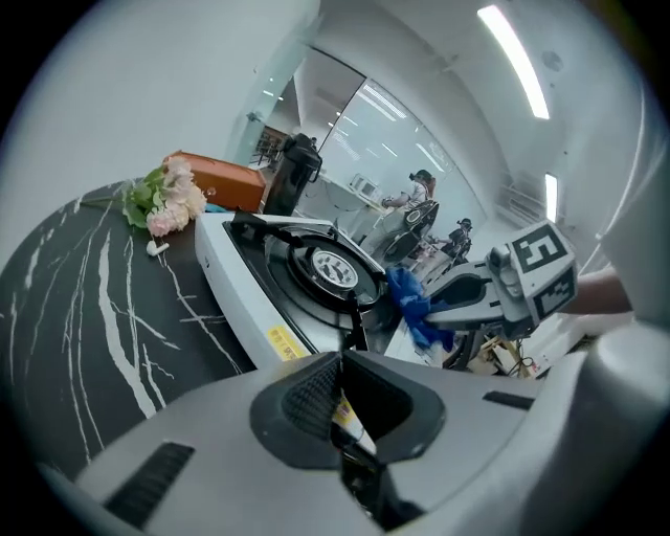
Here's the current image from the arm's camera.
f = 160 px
The range from the camera to the surface at (384, 141) is 80.9 inches.
The distance from the camera to the surface at (350, 214) is 95.3 inches.
In this photo, of the surface at (350, 263) and the surface at (267, 336), the one closer to the camera is the surface at (267, 336).
Of the surface at (484, 306) and the surface at (209, 182), the camera is farther from the surface at (209, 182).
The distance between the lens and the surface at (252, 321) is 4.1 inches.
The 3D distance between the surface at (252, 321) and the surface at (484, 306) comes to 9.4 inches.
